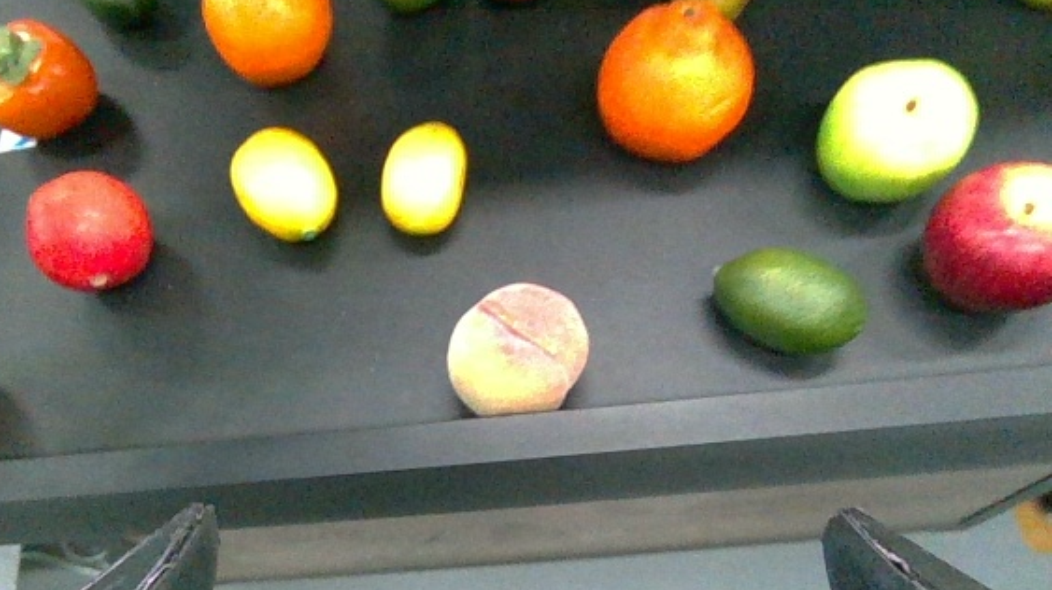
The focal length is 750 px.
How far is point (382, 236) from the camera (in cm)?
49.6
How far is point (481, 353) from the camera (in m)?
0.384
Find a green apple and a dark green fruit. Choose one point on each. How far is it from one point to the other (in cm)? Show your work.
Green apple: pixel (897, 129), depth ≈ 41.9 cm
Dark green fruit: pixel (789, 301), depth ≈ 39.5 cm
Offset across the image ≈ 12.4 cm
Depth offset = 41.9 - 39.5 = 2.4 cm
Total distance = sqrt(offset across the image^2 + depth offset^2) = sqrt(12.4^2 + 2.4^2) = 12.6 cm
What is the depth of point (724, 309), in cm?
42.5
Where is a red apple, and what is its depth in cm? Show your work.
Position in the image: (991, 238)
Edges: (986, 168), (986, 310)
Size in pixels = 310 - 168 = 142 px
Actual size ≈ 7.7 cm
Distance = focal length * actual size / size in pixels = 750 * 7.7 / 142 = 40.7 cm
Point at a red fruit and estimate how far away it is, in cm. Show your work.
Position in the image: (90, 228)
Edges: (89, 170), (89, 292)
Size in pixels = 292 - 170 = 122 px
Actual size ≈ 7.7 cm
Distance = focal length * actual size / size in pixels = 750 * 7.7 / 122 = 47.3 cm
